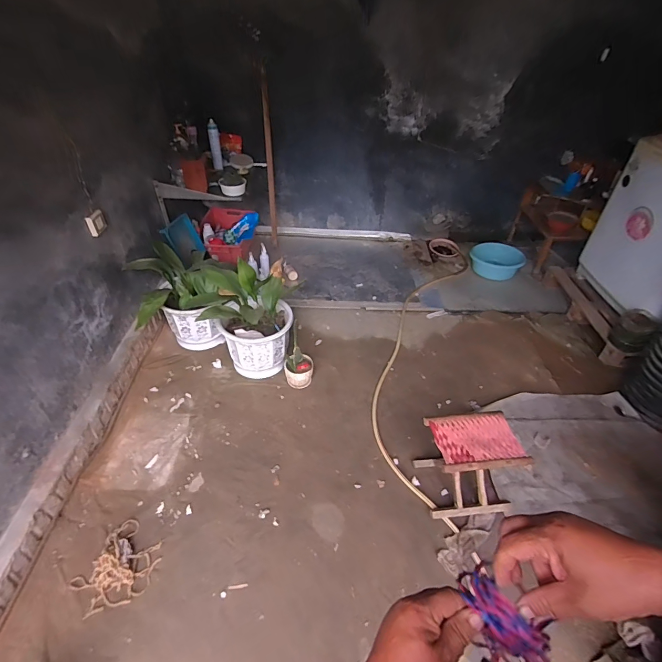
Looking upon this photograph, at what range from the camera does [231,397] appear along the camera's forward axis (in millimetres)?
1818

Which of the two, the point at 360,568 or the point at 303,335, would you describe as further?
the point at 303,335

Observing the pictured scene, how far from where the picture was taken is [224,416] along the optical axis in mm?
1740

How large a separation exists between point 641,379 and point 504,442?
812 mm

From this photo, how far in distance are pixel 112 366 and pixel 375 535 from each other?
1.374 m

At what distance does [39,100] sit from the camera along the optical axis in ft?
4.049

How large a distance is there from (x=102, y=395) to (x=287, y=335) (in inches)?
34.22

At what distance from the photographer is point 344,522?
54.28 inches

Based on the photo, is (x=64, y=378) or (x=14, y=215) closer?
(x=14, y=215)

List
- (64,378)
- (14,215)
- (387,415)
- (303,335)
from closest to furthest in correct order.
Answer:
(14,215) → (64,378) → (387,415) → (303,335)

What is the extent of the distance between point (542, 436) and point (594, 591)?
4.837ft

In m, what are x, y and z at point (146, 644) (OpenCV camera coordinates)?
(-0.555, 0.942, 1.105)

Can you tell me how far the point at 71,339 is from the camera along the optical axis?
1.464 metres

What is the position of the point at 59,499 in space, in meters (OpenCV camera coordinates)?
(-0.999, 0.620, 1.351)

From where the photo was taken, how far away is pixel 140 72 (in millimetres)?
1955

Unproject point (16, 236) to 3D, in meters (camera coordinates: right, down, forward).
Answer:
(-1.003, -0.301, 1.172)

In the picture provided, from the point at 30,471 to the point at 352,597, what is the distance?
117.9 centimetres

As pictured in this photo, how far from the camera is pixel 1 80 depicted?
3.526 ft

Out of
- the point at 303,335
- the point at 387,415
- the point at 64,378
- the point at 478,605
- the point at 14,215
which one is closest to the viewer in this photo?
the point at 478,605

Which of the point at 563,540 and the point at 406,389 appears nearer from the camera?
the point at 563,540

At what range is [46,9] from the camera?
4.011 ft

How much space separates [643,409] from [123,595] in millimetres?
2107

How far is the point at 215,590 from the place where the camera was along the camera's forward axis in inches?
48.22
